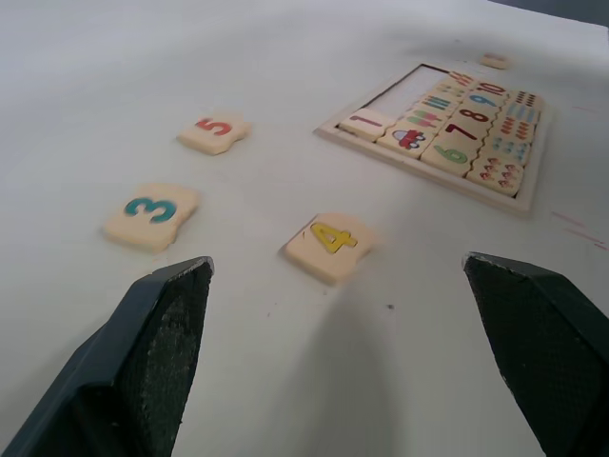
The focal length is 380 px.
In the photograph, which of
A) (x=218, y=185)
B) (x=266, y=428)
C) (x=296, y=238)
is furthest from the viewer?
(x=218, y=185)

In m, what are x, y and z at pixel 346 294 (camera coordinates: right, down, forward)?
(0.015, 0.025, 0.140)

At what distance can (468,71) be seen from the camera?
1.219ft

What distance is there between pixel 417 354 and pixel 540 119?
0.261 m

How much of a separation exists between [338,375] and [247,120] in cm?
16.5

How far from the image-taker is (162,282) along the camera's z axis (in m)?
0.074

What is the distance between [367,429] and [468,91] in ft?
0.966

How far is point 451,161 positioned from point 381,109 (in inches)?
2.87

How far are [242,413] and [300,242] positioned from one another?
0.071 meters

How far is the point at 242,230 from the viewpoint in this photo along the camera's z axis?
15.7 cm

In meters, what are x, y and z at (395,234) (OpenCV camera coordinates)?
(0.040, 0.003, 0.169)

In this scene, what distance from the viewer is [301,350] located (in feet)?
0.394

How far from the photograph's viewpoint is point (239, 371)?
11.2cm

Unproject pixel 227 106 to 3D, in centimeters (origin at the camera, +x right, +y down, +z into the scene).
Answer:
(-5.0, -7.8, 23.8)

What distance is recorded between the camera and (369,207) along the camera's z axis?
0.182m

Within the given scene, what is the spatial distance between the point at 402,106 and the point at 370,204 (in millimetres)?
126

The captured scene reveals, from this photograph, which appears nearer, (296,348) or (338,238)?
(296,348)

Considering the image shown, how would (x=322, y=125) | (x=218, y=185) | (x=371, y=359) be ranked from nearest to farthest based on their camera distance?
(x=371, y=359) < (x=218, y=185) < (x=322, y=125)

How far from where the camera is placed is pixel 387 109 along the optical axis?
26.6 centimetres

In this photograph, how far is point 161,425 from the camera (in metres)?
0.067

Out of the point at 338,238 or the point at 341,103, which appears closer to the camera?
the point at 338,238

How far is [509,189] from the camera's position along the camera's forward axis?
0.679 ft

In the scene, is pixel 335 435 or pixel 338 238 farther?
pixel 338 238
